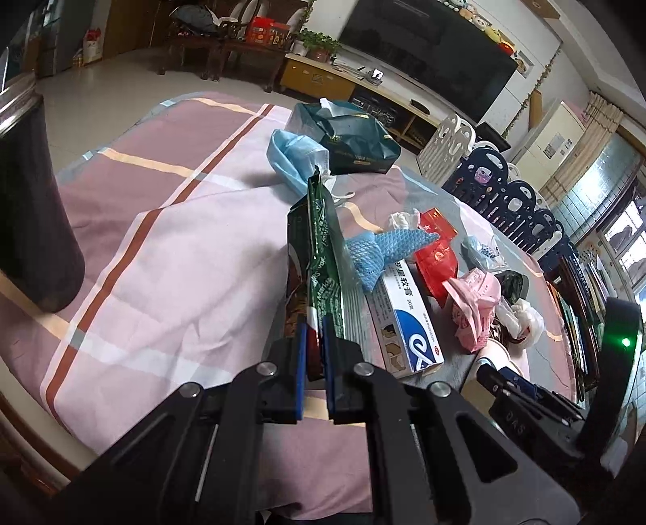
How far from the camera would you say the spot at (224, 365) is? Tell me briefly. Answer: Depth: 0.139 m.
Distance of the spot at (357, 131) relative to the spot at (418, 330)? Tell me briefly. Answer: 0.255 m or so.
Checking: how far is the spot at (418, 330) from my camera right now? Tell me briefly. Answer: Approximately 0.193 m.
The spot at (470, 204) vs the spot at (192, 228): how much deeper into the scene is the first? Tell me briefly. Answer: 1.244 m farther.
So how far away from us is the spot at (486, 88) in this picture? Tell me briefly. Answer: About 1.606 m.
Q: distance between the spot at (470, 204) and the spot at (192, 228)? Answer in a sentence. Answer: It comes to 1.760 m.
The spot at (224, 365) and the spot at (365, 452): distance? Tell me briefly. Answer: 0.117 m or so.
